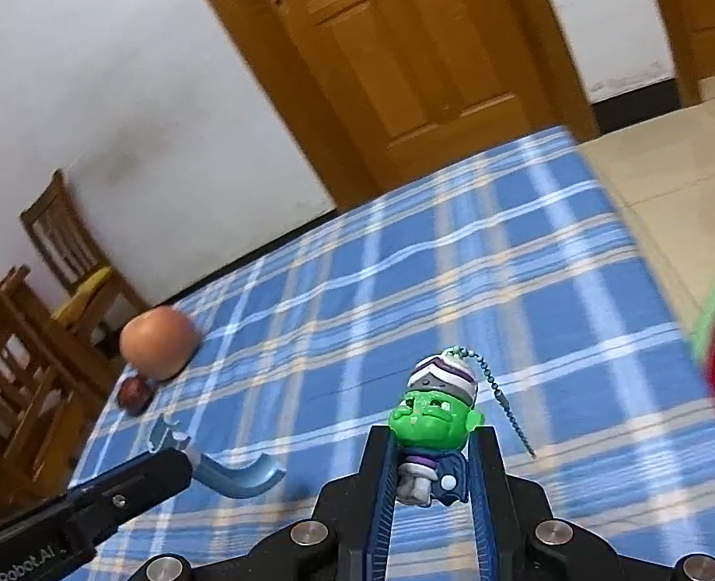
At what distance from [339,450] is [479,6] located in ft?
5.479

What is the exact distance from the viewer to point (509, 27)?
1.473 m

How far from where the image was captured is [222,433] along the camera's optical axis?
32.6 centimetres

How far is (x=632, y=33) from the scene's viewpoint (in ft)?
4.028

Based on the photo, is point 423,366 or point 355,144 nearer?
point 423,366

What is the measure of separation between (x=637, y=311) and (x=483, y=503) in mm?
170

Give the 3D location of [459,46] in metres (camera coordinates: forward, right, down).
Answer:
(1.553, 0.337, -0.891)

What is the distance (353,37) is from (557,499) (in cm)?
175.0

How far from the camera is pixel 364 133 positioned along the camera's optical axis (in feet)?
5.970

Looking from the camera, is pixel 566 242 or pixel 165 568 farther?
pixel 566 242

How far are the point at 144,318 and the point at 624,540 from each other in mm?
425

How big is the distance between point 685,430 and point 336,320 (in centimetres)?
24.8

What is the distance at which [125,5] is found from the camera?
1328mm

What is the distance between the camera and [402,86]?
1.686 meters

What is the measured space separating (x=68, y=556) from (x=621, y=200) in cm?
137.5

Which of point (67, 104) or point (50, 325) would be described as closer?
point (50, 325)

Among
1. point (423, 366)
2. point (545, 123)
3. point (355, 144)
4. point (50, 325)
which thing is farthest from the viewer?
point (355, 144)

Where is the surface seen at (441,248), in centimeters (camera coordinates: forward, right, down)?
(34.5, 6.0, -3.1)

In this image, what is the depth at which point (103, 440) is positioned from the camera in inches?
17.18

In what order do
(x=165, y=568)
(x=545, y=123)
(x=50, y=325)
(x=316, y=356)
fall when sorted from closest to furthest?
(x=165, y=568), (x=316, y=356), (x=50, y=325), (x=545, y=123)

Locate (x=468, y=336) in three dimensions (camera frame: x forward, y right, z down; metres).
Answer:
(0.264, 0.062, 0.026)

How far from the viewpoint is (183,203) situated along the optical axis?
180.2cm

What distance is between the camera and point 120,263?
78.36 inches
